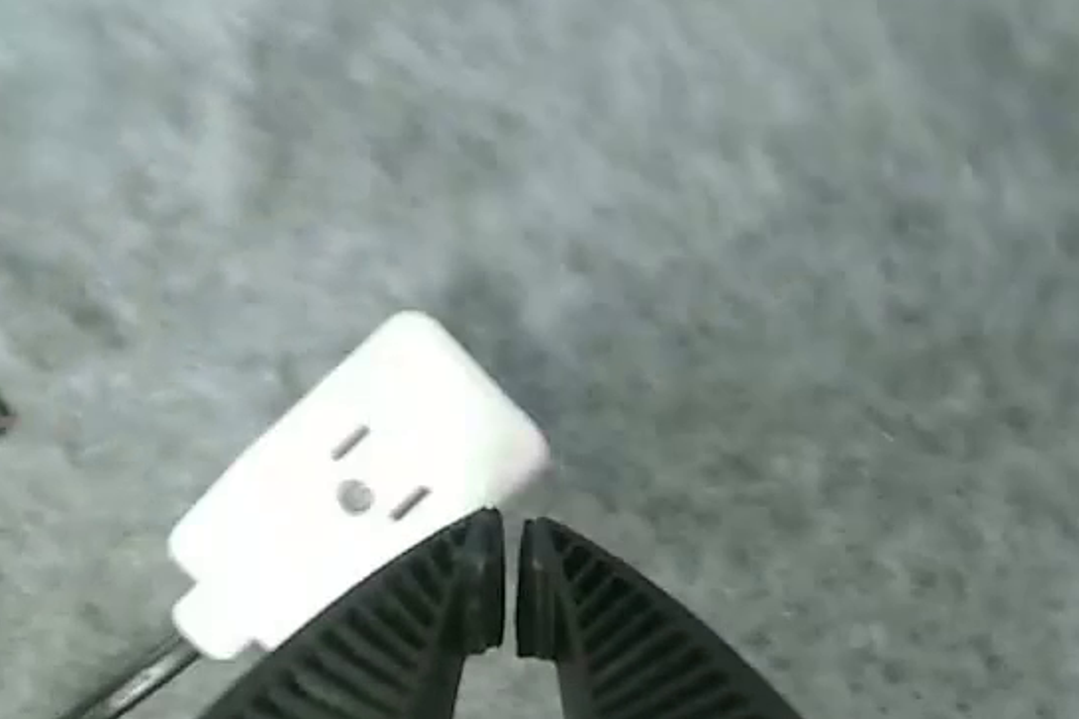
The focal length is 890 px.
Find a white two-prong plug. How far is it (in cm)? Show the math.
Pixel: (408, 442)
Endpoints: (194, 644), (486, 374)
Apparent size = √((486 - 194)² + (644 - 374)²) = 398 px
Physical size ≈ 6.5 cm
Distance from the camera = focal length × physical size / apparent size = 890 × 6.5 / 398 = 14.5 cm
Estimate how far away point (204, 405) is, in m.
0.144
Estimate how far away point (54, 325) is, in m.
0.142
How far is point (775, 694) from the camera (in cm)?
9.3
